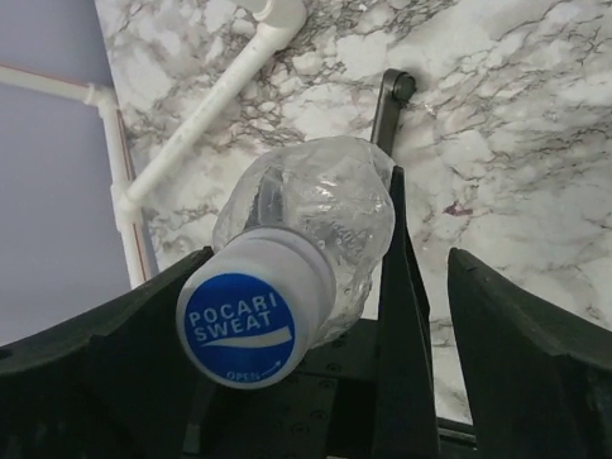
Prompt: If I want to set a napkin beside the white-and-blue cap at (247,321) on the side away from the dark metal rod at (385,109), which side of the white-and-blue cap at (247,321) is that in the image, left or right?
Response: Left

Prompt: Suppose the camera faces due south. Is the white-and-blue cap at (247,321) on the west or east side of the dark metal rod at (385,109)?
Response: East

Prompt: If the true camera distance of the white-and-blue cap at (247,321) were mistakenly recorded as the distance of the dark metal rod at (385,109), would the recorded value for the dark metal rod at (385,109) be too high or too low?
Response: Too low

